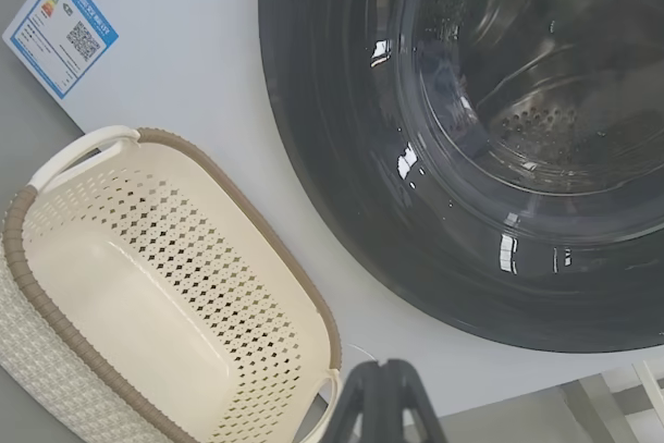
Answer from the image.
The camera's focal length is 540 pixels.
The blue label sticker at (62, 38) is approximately 71 mm in width.
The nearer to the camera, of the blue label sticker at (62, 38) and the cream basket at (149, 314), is the blue label sticker.
